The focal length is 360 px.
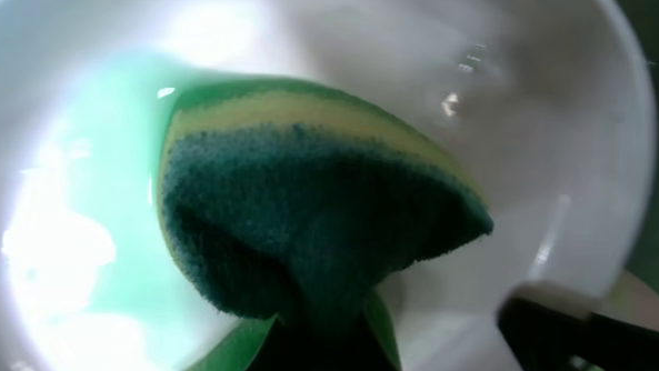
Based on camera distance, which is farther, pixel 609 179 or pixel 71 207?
pixel 609 179

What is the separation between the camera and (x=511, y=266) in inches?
5.45

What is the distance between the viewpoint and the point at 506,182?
0.121 meters

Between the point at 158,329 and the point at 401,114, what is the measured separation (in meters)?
0.093

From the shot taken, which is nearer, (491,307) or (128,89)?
(128,89)

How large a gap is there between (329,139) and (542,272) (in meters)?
0.117

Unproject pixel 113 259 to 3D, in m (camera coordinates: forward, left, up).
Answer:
(0.092, 0.056, -0.019)

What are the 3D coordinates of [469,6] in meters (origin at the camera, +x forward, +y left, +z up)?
(0.089, -0.035, 0.044)

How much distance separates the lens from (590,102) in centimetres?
11.6

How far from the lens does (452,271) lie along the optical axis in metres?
0.125

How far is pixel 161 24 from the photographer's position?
0.242ft

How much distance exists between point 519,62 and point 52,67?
0.377ft

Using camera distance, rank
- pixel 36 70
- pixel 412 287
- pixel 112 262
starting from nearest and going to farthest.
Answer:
pixel 36 70
pixel 112 262
pixel 412 287

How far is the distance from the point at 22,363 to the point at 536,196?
165 mm

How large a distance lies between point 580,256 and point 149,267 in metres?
0.162

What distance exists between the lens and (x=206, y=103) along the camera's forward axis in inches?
3.27

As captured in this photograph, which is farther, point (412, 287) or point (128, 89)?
point (412, 287)

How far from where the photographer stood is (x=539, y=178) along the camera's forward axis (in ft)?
0.414

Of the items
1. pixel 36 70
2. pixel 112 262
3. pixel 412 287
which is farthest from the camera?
pixel 412 287

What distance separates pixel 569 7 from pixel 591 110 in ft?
0.127

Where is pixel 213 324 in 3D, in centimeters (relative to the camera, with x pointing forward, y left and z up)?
(10.7, 3.4, -4.1)

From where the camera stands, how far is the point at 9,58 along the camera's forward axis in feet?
0.220

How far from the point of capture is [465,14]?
0.295 ft
